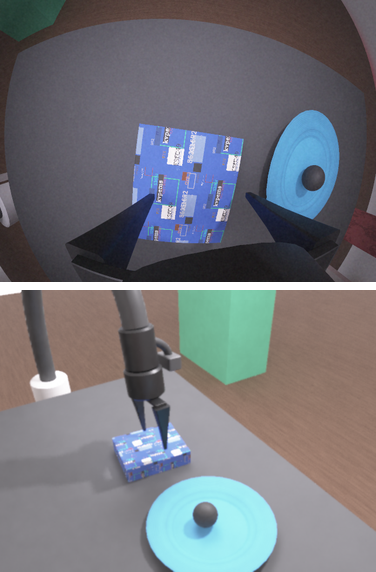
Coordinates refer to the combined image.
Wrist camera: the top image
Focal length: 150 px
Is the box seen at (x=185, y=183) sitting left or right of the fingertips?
left
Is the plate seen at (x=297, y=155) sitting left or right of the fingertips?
right
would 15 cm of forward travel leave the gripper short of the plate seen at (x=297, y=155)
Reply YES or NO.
NO
